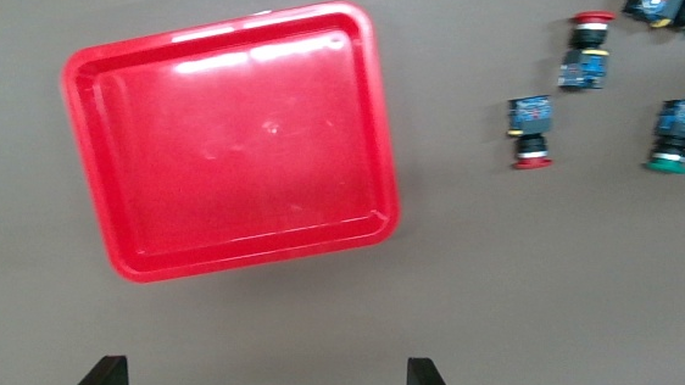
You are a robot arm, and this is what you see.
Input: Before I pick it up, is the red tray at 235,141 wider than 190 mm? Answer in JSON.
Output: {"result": true}
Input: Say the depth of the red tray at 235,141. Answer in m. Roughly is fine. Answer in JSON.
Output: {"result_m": 0.54}
